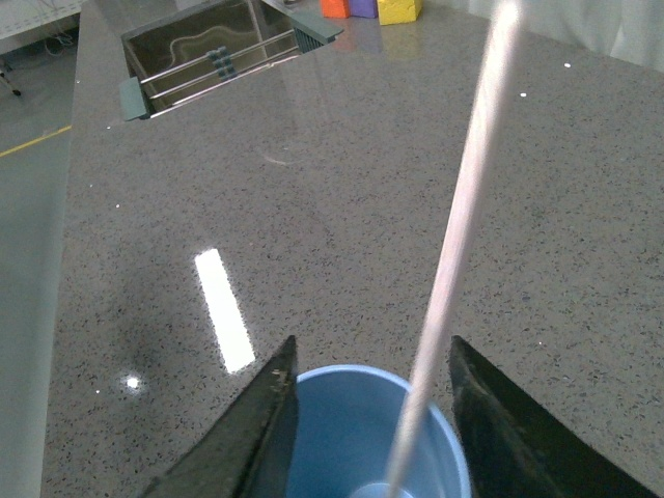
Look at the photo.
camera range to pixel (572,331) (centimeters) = 25.0
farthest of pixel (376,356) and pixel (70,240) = pixel (70,240)
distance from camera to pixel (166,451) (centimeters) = 26.3
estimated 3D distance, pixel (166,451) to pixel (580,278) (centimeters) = 29.4
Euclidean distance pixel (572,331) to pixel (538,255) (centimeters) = 6.4
